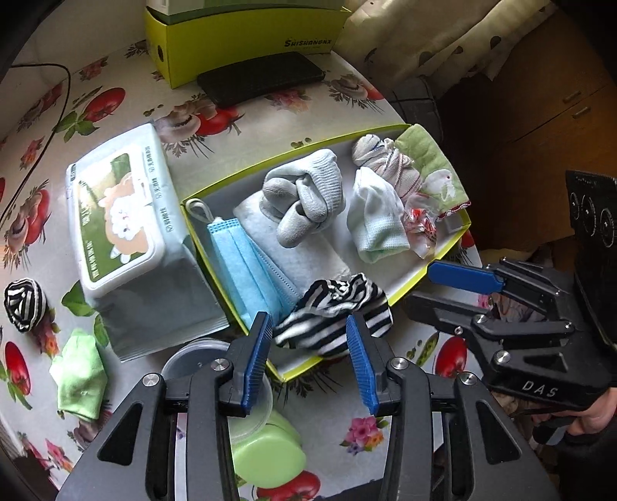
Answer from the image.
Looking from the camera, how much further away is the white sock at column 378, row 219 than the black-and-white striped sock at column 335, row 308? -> 4 centimeters farther.
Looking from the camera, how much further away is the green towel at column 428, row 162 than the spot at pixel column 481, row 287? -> 9 centimeters farther.
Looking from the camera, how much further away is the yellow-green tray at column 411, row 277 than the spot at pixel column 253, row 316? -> 7 centimeters farther.
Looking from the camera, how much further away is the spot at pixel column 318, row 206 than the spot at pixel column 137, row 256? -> 4 centimeters farther.
